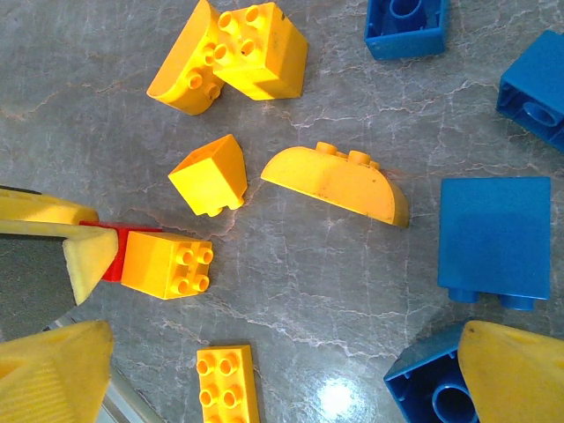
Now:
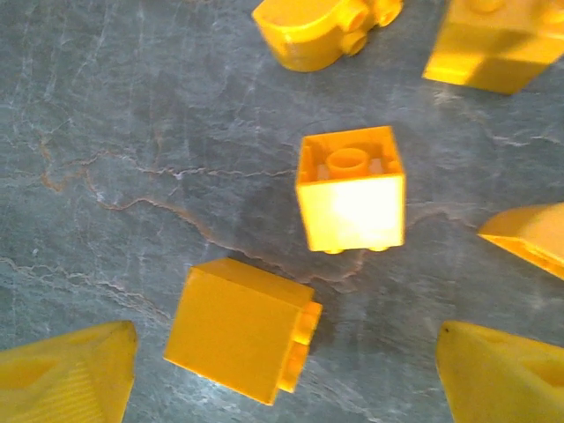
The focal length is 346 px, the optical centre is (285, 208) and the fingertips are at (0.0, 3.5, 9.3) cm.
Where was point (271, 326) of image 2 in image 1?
[162, 254]
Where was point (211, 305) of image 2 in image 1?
[137, 249]
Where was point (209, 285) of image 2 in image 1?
[136, 238]
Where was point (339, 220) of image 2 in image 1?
[197, 191]
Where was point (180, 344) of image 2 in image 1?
[126, 274]
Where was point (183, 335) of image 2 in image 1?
[128, 268]
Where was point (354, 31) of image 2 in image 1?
[201, 86]
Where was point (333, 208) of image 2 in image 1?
[190, 185]
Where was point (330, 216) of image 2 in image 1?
[191, 189]
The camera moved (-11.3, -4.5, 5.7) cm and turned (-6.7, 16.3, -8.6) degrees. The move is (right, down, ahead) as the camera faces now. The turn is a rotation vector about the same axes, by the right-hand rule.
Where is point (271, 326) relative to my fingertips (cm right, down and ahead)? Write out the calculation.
Match in image 1: (162, 254)
Lens distortion: small
With the camera's turn undone = (162, 254) rotated by (6.7, -16.3, 8.6) degrees = (33, 187)
Shift in x = 33 − 271 = -238 px
Pixels from centre = 33 − 285 = -252 px
Depth = (focal length × move right − pixels from centre × move ahead) / shift = (346 × (-11.3) − (-252) × 5.7) / (-238) = (-3909.8 − (-1436.4)) / (-238) = -2473.4 / (-238) = 10.4 cm
Right of the camera = (x − centre x) × depth / focal length = (271 − 285) × 10.4 / 346 = -0.4 cm
Down from the camera = (y − centre y) × depth / focal length = (326 − 208) × 10.4 / 346 = 3.5 cm
Offset = (right, down, depth) − fingertips = (-0.4, 3.5, 10.4) − (0.0, 3.5, 9.3) = (-0.4, 0.0, 1.1) cm
Between the fingers? maybe
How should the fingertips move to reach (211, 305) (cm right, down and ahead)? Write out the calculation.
Match in image 1: (137, 249)
Lens distortion: small
With the camera's turn undone = (137, 249) rotated by (6.7, -16.3, 8.6) degrees = (-1, 177)
Shift in x = -1 − 211 = -212 px
Pixels from centre = -1 − 285 = -286 px
Depth = (focal length × move right − pixels from centre × move ahead) / shift = (346 × (-11.3) − (-286) × 5.7) / (-212) = (-3909.8 − (-1630.2)) / (-212) = -2279.6 / (-212) = 10.8 cm
Right of the camera = (x − centre x) × depth / focal length = (211 − 285) × 10.8 / 346 = -2.3 cm
Down from the camera = (y − centre y) × depth / focal length = (305 − 208) × 10.8 / 346 = 3.0 cm
Offset = (right, down, depth) − fingertips = (-2.3, 3.0, 10.8) − (0.0, 3.5, 9.3) = (-2.3, -0.5, 1.5) cm
Between the fingers? no
